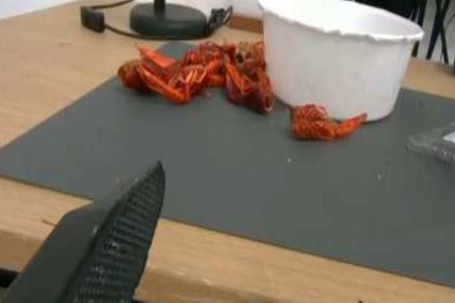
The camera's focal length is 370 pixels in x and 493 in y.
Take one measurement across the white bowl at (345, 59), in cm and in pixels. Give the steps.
Physical span: about 18.2 cm
Edges: (264, 37), (403, 76)
Span in pixels = sqrt((403 - 264)^2 + (76 - 37)^2) = 144 px
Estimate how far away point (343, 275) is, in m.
0.257
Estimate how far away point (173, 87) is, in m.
0.449
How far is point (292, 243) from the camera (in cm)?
27.4
